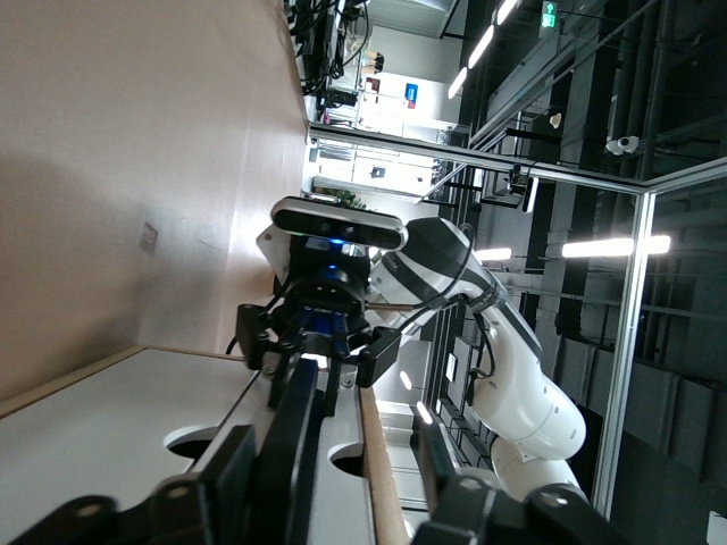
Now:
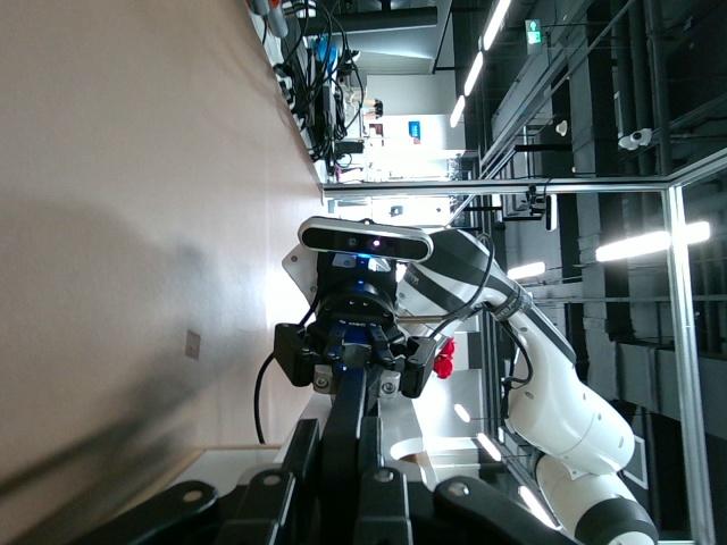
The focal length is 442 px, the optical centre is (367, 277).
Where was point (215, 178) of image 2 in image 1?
[198, 71]
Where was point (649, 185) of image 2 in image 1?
[626, 187]
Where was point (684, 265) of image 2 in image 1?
[640, 274]
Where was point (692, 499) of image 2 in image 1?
[599, 481]
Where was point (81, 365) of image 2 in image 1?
[18, 217]
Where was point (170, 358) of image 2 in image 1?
[122, 245]
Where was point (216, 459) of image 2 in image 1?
[156, 358]
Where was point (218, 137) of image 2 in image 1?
[208, 28]
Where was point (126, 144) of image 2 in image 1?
out of view
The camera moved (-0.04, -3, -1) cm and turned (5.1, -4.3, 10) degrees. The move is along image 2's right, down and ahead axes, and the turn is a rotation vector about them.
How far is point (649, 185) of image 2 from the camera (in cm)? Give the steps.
Same point in image 1: (626, 187)
Lens distortion: small
Corrected for the turn = (626, 187) rotated by (-5.1, 4.3, -10) degrees = (650, 176)
Disparity in y = 176 − 185 = -9 px, too small to triangulate
Depth ≈ 147.0 cm
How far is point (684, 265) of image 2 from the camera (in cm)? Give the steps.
Same point in image 1: (640, 274)
Lens distortion: small
Corrected for the turn = (640, 274) rotated by (-5.1, 4.3, -10) degrees = (686, 261)
Disparity in y = 261 − 265 = -4 px, too small to triangulate
Depth ≈ 139.9 cm
